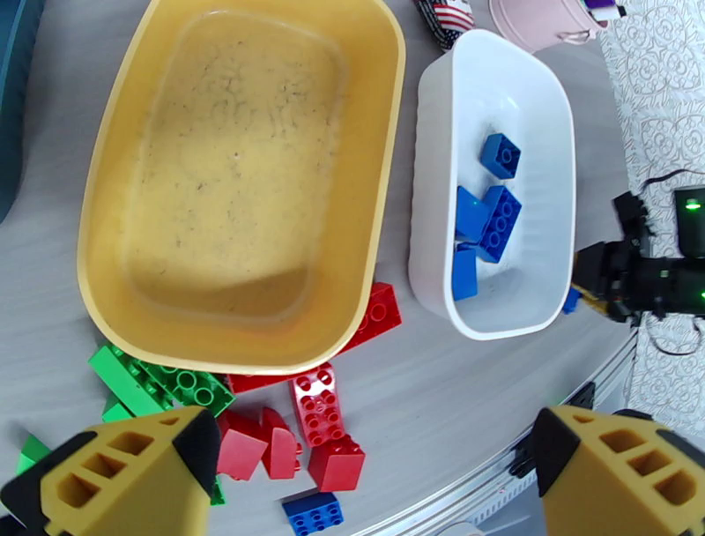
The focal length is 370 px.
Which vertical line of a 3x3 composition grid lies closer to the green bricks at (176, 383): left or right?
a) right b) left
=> b
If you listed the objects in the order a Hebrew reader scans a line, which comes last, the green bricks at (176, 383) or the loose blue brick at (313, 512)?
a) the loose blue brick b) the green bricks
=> b
